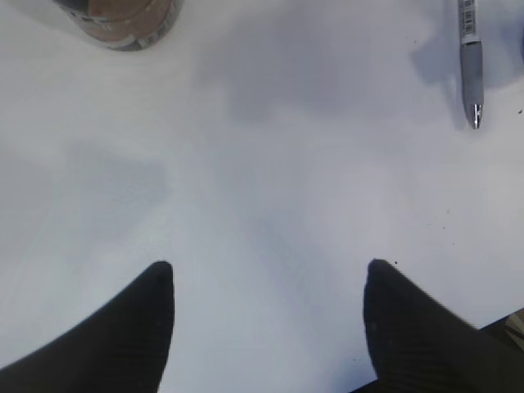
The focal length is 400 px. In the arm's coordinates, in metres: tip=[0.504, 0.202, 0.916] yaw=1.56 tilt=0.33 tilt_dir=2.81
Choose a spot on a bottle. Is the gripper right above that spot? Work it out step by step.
Bottle: pixel (124, 24)
Spot straight below the gripper: (242, 219)
Error right in the image ≈ -0.062 m
Error up in the image ≈ 0.103 m
Image right, in the arm's axes = (cos(yaw), sin(yaw)) = (cos(1.56), sin(1.56)) = (0.011, 1.000)
Image up, in the arm's axes = (-sin(yaw), cos(yaw)) = (-1.000, 0.011)
Move = error right × image right + error up × image up = -0.062 × (0.011, 1.000) + 0.103 × (-1.000, 0.011) = (-0.104, -0.061) m
Target = tip + move = (0.504, 0.202) + (-0.104, -0.061) = (0.400, 0.141) m
Length of the move = √((-0.104)² + (-0.061)²) = 0.121 m
Lined up (within 0.02 m)? 0.121 ≥ 0.02, so no
